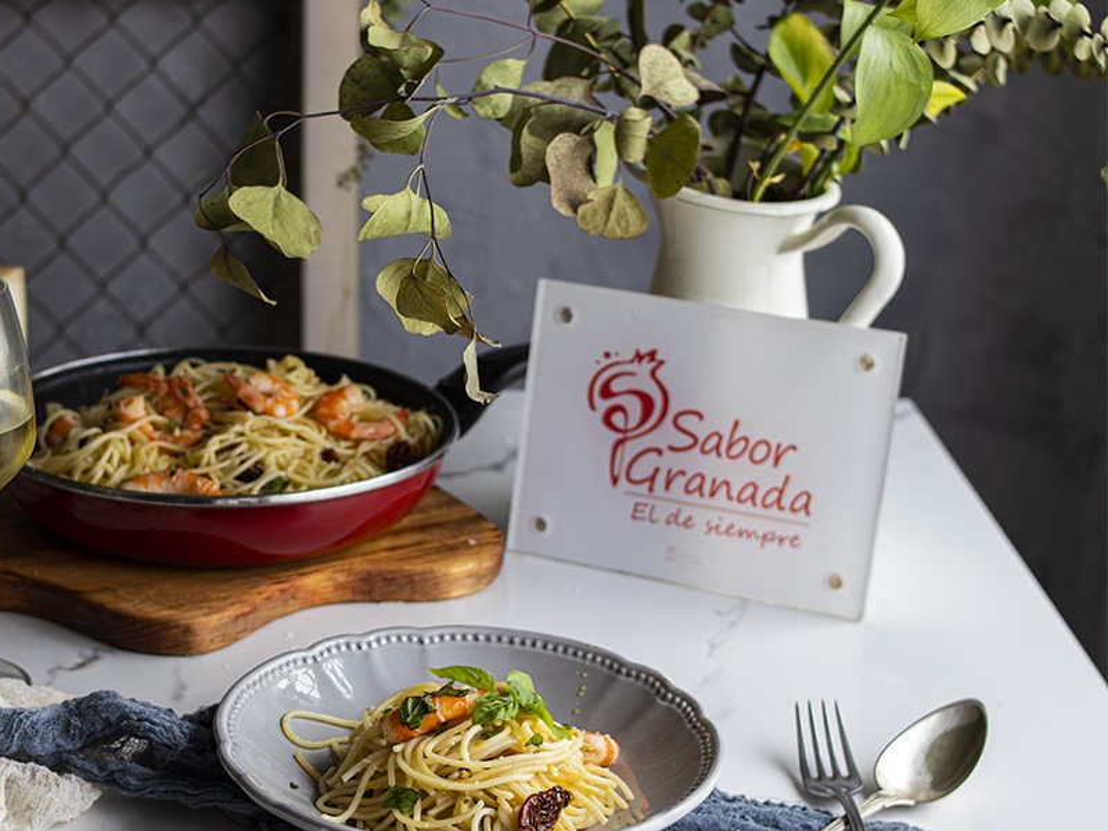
Prompt: what is distance of the red skillet to the camera
Report lengths in mm.
Response: 1236 millimetres

Prompt: Work out whether the spaghetti in pan seen at (233, 432) or the spaghetti on plate seen at (464, 766) is the more distant one.
Response: the spaghetti in pan

Prompt: Report the point-to-point distance between the silver spoon seen at (898, 784) and the red skillet seen at (245, 513). Report lengths in mm.
Response: 388 millimetres

